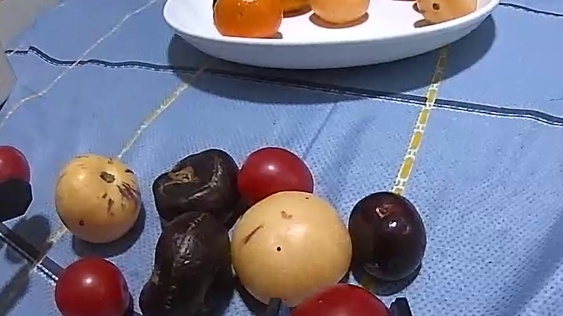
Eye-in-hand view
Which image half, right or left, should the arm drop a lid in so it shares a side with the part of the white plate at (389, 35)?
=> right
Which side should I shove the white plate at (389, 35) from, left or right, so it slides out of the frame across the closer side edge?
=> left
